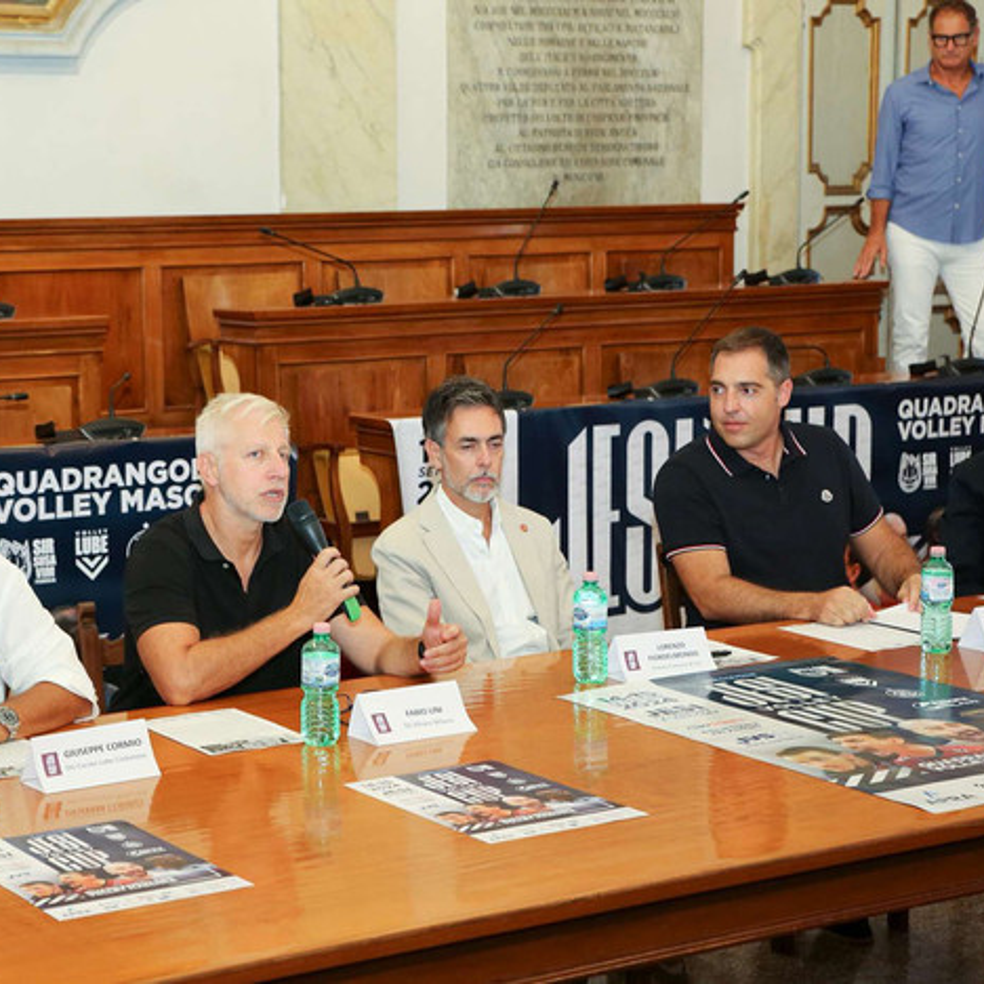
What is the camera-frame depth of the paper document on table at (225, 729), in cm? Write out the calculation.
Edges: (148, 721), (301, 742)
Physical size across the line of sight ≈ 23.4 cm
Apparent size = √((301 - 148)² + (742 - 721)²) = 154 px
Focal length ≈ 1880 px
Distance from the camera = focal length × physical size / apparent size = 1880 × 23.4 / 154 = 285.7 cm
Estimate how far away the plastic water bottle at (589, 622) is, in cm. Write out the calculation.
Edges: (590, 571), (589, 686)
Physical size across the line of sight ≈ 19.2 cm
Apparent size = √((590 - 589)² + (686 - 571)²) = 115 px
Distance from the camera = focal length × physical size / apparent size = 1880 × 19.2 / 115 = 313.9 cm
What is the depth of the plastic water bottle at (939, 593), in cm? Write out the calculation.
Edges: (936, 545), (936, 654)
Physical size across the line of sight ≈ 19.4 cm
Apparent size = 654 - 545 = 109 px
Distance from the camera = focal length × physical size / apparent size = 1880 × 19.4 / 109 = 334.6 cm
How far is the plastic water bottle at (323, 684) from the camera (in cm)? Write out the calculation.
Edges: (322, 622), (321, 747)
Physical size across the line of sight ≈ 18.5 cm
Apparent size = √((322 - 321)² + (747 - 622)²) = 125 px
Distance from the camera = focal length × physical size / apparent size = 1880 × 18.5 / 125 = 278.2 cm
